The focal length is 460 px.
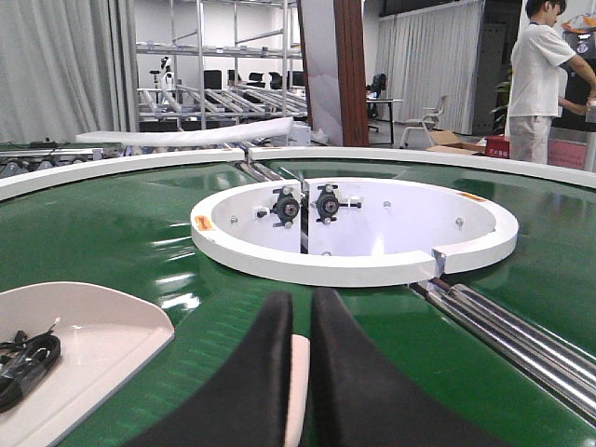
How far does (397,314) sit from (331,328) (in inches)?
20.87

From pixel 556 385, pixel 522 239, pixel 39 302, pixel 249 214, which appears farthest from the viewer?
pixel 249 214

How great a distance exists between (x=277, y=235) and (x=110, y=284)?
51.7cm

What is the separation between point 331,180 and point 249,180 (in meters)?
0.283

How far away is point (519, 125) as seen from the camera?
10.116 feet

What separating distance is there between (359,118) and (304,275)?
5.191 feet

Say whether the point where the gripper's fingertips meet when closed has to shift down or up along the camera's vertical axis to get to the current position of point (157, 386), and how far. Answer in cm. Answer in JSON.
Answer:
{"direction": "down", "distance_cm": 14.7}

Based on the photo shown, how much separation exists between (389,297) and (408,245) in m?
0.529

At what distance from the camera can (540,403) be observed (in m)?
0.445

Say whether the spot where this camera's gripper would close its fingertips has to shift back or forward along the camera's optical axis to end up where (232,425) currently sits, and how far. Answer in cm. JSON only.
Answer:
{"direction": "back", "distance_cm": 2.6}

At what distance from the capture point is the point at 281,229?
115.7 centimetres

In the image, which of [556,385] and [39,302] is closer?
[556,385]

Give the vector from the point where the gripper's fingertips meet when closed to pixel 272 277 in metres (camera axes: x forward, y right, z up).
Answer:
(0.569, -0.041, -0.076)

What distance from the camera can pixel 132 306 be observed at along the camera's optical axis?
22.02 inches

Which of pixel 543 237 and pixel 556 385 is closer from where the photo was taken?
pixel 556 385

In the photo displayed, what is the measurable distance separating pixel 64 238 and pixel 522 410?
78.2 cm

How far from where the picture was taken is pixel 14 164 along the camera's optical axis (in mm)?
1674

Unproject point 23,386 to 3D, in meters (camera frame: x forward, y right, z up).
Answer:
(0.443, -0.264, -0.172)

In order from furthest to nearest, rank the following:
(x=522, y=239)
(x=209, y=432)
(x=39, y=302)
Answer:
1. (x=522, y=239)
2. (x=39, y=302)
3. (x=209, y=432)

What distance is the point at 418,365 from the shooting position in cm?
50.0

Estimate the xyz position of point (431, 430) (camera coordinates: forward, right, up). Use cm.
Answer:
(6.1, 1.7, -3.0)

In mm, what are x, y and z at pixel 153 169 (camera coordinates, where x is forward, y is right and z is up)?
(1465, -464, 119)

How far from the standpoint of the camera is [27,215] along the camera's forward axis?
990mm

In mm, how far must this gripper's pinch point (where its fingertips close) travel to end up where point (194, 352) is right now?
430

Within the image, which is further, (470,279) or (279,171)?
(279,171)

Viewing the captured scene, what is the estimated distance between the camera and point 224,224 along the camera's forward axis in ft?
3.254

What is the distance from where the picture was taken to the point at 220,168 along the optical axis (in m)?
1.518
